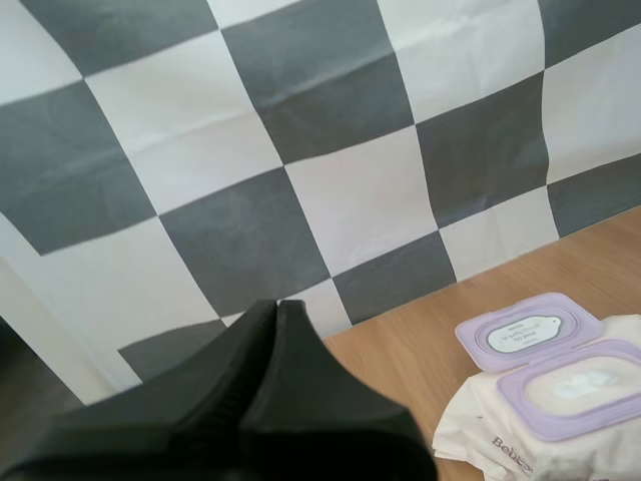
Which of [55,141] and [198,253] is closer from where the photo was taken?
[55,141]

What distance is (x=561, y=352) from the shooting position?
30.4cm

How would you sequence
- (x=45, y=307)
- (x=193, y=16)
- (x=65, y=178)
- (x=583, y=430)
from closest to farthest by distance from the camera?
1. (x=583, y=430)
2. (x=193, y=16)
3. (x=65, y=178)
4. (x=45, y=307)

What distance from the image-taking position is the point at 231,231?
1.497 ft

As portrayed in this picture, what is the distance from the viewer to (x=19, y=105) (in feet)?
1.208

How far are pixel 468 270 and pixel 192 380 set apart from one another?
0.497 meters

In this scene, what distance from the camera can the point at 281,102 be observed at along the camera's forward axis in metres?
0.404

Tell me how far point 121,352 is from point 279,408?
519mm

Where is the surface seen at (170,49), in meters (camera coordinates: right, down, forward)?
(-0.150, -0.181, 0.369)

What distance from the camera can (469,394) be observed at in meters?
0.310

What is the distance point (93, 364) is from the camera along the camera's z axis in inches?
19.65

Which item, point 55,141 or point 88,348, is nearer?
point 55,141

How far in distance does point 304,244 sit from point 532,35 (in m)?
0.337

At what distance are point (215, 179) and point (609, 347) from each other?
0.393m

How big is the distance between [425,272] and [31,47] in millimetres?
484

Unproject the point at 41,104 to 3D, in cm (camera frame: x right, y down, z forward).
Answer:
(-27.5, -12.9, 37.1)

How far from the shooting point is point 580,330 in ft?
1.049

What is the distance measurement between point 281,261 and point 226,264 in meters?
0.066

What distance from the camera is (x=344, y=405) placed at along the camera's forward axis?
63 mm

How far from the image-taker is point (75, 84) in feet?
1.209

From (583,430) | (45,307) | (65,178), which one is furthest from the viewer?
(45,307)

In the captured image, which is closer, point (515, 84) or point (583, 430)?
point (583, 430)

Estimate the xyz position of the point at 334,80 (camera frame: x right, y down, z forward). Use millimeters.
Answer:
(7, -163, 400)
